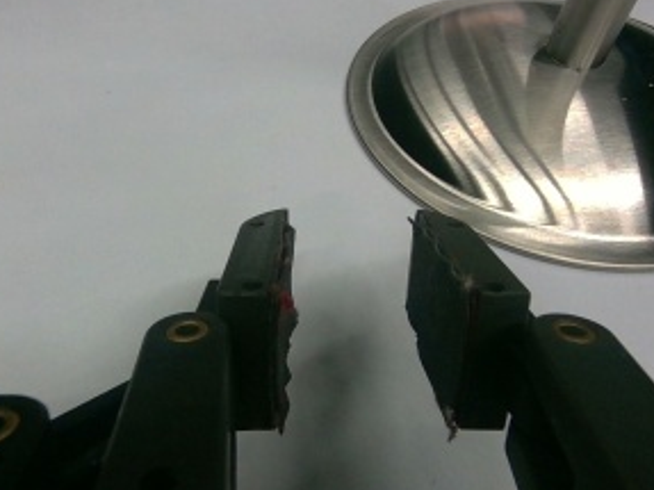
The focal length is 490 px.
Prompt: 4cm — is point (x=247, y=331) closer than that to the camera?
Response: No

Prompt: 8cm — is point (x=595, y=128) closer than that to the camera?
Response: No

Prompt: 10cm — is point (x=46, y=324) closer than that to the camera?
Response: No

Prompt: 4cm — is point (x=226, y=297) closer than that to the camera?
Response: No

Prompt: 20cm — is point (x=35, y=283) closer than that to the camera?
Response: Yes

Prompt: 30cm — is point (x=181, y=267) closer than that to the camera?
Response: Yes

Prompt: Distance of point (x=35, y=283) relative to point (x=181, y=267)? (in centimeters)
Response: 3.8cm

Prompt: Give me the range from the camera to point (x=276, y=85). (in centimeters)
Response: 18.0cm

